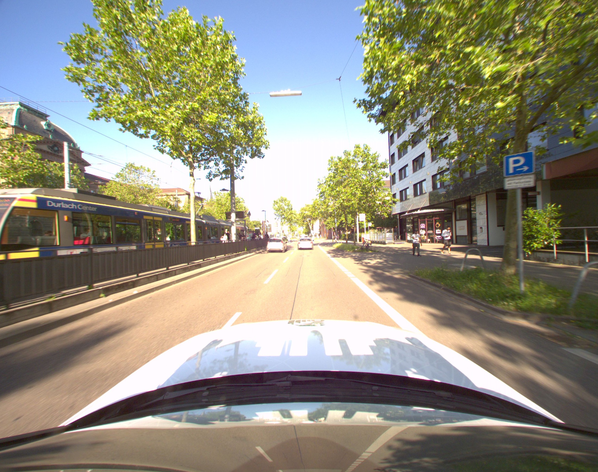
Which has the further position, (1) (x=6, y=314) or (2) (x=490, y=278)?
(2) (x=490, y=278)

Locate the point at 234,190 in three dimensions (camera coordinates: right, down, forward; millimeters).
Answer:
(-5079, -3224, 16576)

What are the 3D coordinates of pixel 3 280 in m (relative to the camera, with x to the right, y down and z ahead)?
(-4.98, 0.75, 3.71)

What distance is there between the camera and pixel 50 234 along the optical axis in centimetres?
959

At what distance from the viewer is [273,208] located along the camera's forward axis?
183ft

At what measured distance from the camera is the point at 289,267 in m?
11.4

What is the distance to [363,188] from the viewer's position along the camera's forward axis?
77.0ft

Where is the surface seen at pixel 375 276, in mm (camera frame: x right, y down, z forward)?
(2717, 1541, 8398)

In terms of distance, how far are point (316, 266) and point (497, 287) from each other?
7.36 metres

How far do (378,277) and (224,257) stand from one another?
922 cm

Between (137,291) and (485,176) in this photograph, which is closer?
(137,291)

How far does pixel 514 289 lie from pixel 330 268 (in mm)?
6542

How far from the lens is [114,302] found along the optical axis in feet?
16.7

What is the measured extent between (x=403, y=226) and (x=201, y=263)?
3141 cm

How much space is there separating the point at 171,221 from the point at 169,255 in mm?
7572

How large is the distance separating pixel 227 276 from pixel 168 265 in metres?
2.08

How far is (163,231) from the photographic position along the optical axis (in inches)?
537

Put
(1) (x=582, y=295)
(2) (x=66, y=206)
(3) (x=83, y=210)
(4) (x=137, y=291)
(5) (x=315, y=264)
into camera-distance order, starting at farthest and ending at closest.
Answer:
(5) (x=315, y=264) > (3) (x=83, y=210) > (2) (x=66, y=206) > (4) (x=137, y=291) > (1) (x=582, y=295)

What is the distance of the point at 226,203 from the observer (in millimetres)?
50763

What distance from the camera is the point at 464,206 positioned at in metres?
21.9

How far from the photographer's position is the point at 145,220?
40.0 ft

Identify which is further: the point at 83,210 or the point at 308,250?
the point at 308,250

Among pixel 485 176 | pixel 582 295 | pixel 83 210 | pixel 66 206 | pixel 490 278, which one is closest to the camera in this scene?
pixel 582 295
